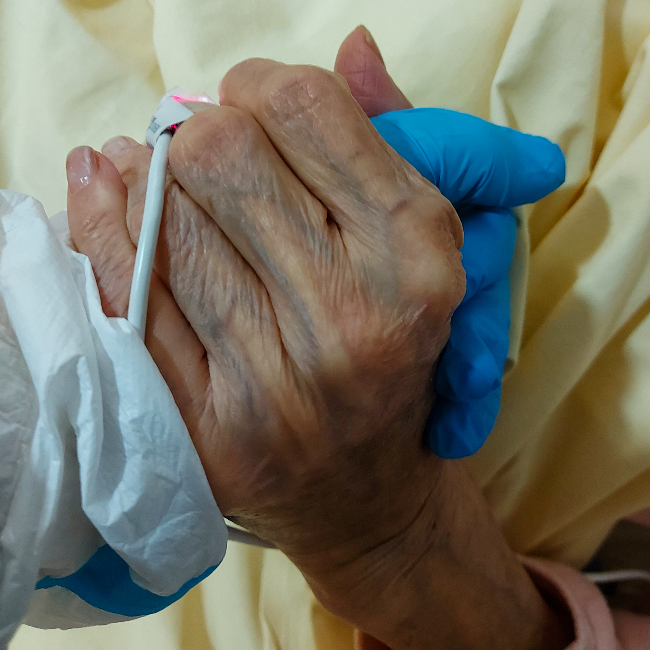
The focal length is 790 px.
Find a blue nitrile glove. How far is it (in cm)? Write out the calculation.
Location: (485, 252)
Edge pixels: (472, 452), (475, 119)
Apparent size = sqrt((475 - 472)**2 + (452 - 119)**2) = 333 px
Actual size ~ 9.0 cm
Depth = focal length * actual size / apparent size = 790 * 9.0 / 333 = 21.4 cm
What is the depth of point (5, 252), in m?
0.167
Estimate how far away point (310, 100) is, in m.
0.169
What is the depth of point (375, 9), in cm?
26.0
